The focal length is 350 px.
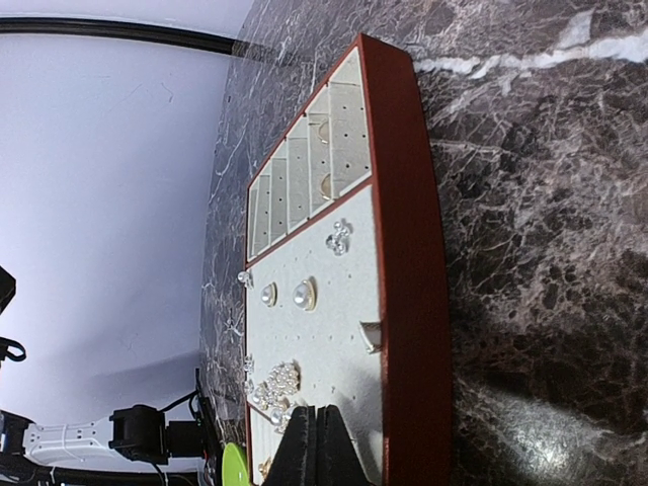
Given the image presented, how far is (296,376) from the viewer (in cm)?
13.5

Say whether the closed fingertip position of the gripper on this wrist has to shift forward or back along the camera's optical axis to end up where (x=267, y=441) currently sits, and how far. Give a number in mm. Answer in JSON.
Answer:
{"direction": "forward", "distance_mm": 74}

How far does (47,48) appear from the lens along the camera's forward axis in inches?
20.74

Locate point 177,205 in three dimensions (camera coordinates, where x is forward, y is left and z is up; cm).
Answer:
(66.7, 27.9, 7.9)

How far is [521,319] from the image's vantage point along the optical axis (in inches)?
2.90

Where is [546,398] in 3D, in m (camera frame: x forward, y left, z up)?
(0.063, -0.054, -0.036)

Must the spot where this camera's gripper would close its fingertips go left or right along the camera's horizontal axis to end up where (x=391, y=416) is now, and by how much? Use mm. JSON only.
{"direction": "right", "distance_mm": 20}

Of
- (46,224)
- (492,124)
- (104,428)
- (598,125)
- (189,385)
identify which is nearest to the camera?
(598,125)

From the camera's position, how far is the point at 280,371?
0.145m

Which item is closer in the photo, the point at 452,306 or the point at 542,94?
the point at 542,94

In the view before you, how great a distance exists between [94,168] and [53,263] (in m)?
0.211

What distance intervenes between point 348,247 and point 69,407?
2.572 ft

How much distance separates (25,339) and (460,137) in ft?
2.652

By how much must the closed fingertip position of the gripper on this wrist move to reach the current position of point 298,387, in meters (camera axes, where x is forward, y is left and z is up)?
(0.041, 0.007, -0.007)

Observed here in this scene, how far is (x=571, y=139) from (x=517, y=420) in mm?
69

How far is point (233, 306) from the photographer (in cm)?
36.4

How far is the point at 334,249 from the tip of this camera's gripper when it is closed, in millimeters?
55

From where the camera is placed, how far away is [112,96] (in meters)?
0.604

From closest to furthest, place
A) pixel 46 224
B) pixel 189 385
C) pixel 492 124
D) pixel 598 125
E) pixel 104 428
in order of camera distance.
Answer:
pixel 598 125 → pixel 492 124 → pixel 104 428 → pixel 46 224 → pixel 189 385

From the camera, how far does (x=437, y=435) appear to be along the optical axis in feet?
0.279

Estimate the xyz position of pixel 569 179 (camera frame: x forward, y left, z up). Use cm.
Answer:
(6.4, -5.8, 1.5)

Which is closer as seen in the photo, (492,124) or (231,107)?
(492,124)

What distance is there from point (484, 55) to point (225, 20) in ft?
2.291

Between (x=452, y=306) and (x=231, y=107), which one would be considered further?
(x=231, y=107)

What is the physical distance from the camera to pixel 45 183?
0.549m

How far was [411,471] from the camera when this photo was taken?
7.9cm

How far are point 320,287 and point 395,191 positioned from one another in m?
0.046
